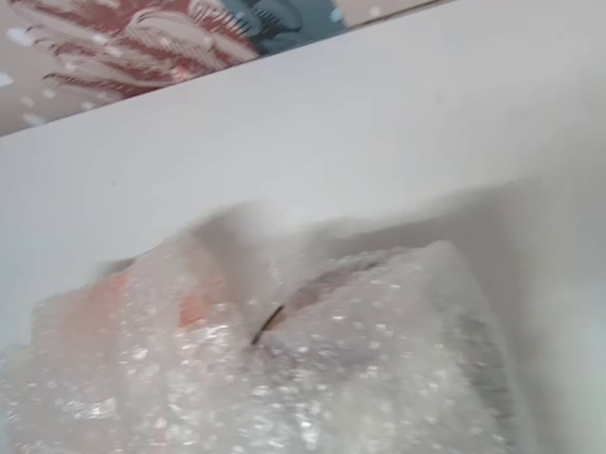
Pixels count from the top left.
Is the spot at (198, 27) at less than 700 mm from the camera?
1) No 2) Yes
2
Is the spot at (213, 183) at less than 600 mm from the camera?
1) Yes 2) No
1
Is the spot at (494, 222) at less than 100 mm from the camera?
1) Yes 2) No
2
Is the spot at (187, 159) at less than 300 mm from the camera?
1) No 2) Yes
1
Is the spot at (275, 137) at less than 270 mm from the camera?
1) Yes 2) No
2
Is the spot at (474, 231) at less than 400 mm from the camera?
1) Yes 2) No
1
